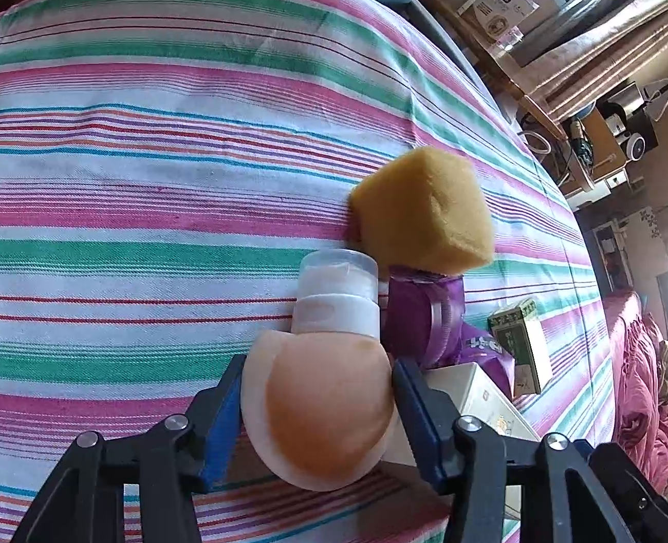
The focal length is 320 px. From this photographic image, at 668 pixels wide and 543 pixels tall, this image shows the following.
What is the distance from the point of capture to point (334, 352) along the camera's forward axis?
10.2 cm

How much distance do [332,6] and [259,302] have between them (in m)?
0.214

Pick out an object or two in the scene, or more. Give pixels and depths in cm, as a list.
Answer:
- striped cloth [124, 207]: 11.4 cm
- peach-filled bottle [324, 407]: 9.4 cm
- green box [522, 345]: 20.0 cm
- cream box [473, 392]: 11.8 cm
- yellow sponge [424, 212]: 13.0 cm
- purple packet [424, 320]: 14.1 cm

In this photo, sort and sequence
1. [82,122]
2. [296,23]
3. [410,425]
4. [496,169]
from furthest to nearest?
1. [496,169]
2. [296,23]
3. [82,122]
4. [410,425]

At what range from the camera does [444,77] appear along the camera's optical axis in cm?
27.0

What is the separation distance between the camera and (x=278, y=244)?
0.149m

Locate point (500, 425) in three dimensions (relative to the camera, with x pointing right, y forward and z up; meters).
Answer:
(0.080, 0.122, -0.072)

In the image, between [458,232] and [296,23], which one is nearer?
[458,232]

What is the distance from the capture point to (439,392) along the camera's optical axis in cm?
9.0

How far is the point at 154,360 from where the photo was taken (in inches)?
4.10

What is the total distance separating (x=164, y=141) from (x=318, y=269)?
10.2 centimetres

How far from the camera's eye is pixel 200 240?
0.423ft

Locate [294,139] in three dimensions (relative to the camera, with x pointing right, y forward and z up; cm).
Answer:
(-2.3, 17.4, 7.8)

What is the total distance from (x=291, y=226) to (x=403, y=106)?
0.510ft

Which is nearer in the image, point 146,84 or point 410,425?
point 410,425

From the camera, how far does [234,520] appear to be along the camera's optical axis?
95mm

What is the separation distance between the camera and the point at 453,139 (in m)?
0.282

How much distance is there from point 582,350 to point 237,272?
0.459 meters
